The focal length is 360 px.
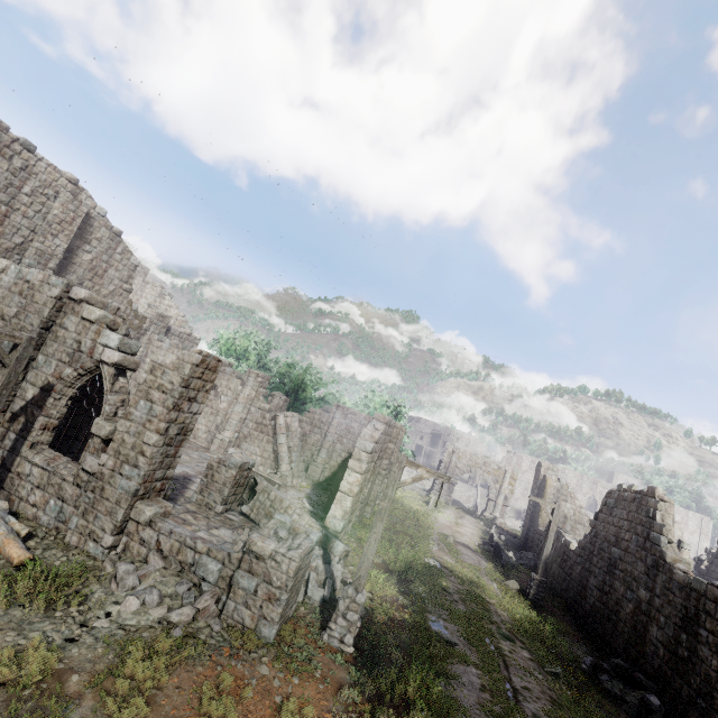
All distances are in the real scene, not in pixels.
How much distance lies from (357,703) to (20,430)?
1153 cm

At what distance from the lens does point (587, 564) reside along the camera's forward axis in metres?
17.9

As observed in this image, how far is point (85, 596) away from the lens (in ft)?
24.6

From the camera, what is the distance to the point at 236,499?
1468 centimetres

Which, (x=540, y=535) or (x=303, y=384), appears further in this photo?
(x=303, y=384)

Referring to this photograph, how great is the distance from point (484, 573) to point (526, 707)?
10008 millimetres

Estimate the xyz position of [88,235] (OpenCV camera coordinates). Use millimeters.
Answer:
(-15990, -7316, 21188)

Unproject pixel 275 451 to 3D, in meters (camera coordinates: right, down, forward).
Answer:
(-5.50, 6.09, 23.64)

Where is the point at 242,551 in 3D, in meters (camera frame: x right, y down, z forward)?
(-3.64, 6.04, 11.27)

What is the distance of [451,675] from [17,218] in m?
25.9

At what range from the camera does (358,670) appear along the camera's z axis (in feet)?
26.7

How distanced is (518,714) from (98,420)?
13.0 m

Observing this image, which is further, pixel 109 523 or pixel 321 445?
pixel 321 445

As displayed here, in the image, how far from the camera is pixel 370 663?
8.43 metres

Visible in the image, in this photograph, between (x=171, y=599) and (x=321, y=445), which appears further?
(x=321, y=445)

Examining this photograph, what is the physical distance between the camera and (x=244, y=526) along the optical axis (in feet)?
44.7

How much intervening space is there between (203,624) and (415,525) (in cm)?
1771

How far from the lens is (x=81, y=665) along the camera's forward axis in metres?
5.89

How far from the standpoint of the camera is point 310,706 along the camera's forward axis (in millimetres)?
6516

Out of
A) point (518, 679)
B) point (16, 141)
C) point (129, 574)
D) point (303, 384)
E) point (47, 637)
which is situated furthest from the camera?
point (303, 384)

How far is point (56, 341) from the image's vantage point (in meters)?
11.1

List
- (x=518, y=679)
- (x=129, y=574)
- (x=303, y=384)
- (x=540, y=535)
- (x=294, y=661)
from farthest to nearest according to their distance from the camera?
(x=303, y=384) → (x=540, y=535) → (x=518, y=679) → (x=129, y=574) → (x=294, y=661)

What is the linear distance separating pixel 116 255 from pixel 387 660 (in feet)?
85.2
